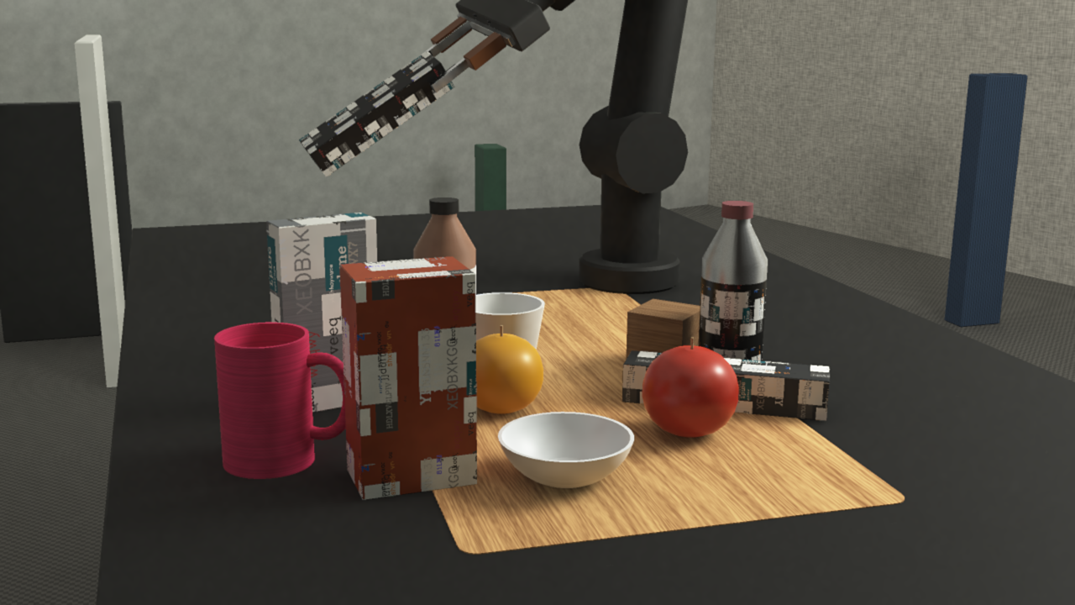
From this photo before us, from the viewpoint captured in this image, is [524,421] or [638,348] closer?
[524,421]

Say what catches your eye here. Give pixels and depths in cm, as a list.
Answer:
- box [374,114]: 134.3 cm
- bowl [565,445]: 96.3 cm

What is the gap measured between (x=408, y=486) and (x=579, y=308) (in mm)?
570

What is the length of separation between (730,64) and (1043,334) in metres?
2.442

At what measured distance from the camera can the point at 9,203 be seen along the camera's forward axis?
11.267 feet

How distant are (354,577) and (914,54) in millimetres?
4503

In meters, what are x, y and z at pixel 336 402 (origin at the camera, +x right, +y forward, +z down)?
(-0.187, 1.078, 0.093)

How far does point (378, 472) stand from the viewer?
0.880m

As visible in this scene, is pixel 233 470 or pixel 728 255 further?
pixel 728 255

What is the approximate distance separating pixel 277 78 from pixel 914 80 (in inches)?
101.99

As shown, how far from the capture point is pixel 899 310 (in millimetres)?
1431

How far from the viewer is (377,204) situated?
4.911 m

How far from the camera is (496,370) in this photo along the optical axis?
3.374 ft

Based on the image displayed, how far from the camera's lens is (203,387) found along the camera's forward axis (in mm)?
1134

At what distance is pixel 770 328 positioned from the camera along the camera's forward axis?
1.351 meters

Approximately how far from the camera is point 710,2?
18.624 ft

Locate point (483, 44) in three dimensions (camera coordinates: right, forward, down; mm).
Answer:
(-63, 1356, -302)

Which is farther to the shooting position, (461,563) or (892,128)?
(892,128)
